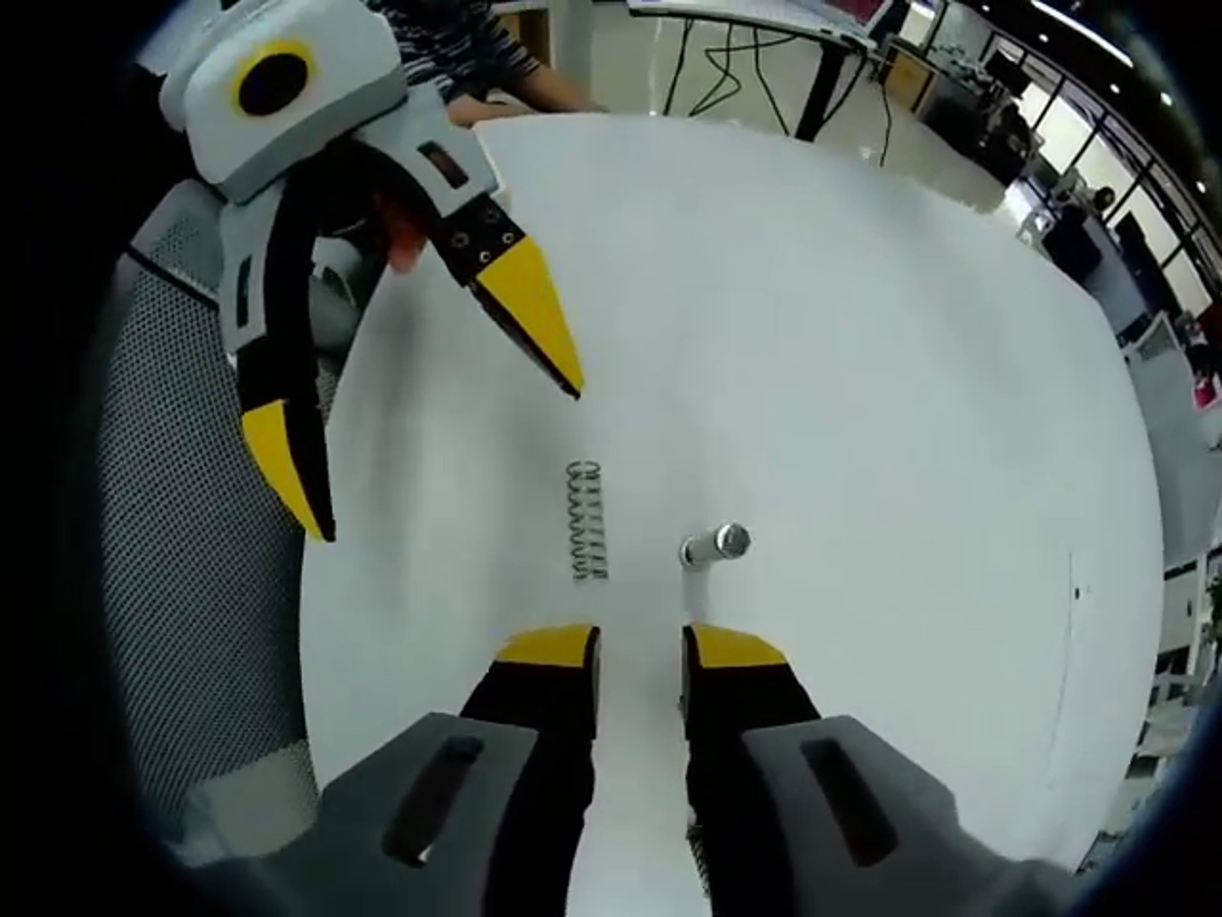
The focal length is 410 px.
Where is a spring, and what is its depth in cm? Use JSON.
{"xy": [587, 530], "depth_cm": 17.9}
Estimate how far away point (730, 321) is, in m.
0.222
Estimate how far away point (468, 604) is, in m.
0.167
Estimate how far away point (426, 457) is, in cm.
18.9
